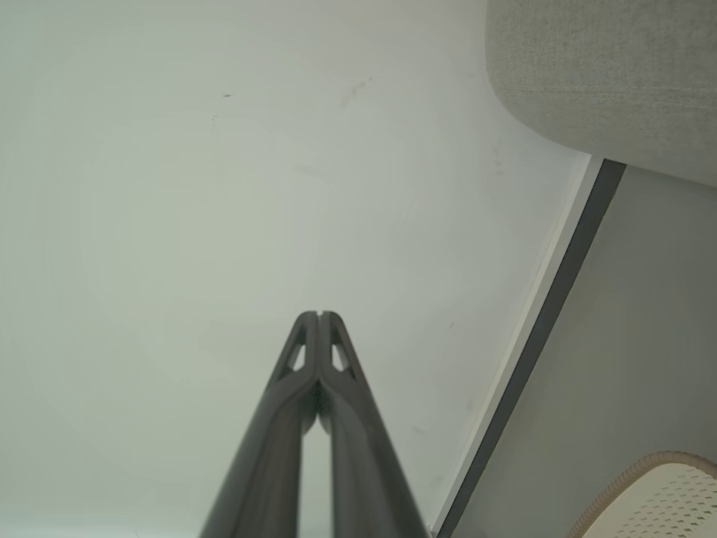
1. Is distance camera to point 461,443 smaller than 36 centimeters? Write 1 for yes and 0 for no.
0
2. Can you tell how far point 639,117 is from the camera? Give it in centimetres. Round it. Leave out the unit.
22
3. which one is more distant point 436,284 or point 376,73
point 436,284
